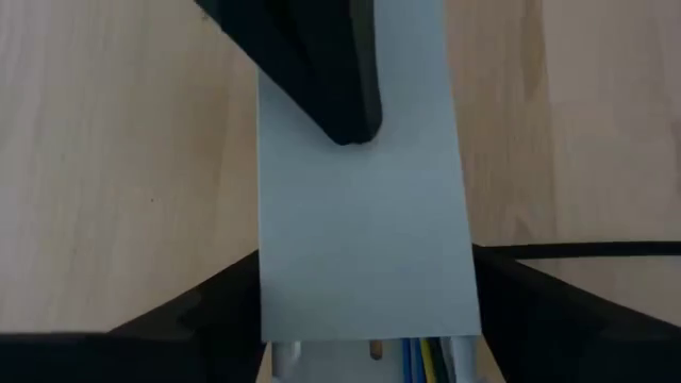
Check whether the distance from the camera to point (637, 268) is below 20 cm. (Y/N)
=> Y.
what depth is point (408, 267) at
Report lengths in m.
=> Approximately 0.079 m.
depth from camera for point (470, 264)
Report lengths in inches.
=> I'd say 3.1 in.
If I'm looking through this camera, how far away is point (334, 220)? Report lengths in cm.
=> That's 8.1 cm.
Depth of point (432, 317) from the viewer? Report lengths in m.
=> 0.077 m, roughly.
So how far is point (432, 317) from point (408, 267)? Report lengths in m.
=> It's about 0.012 m.
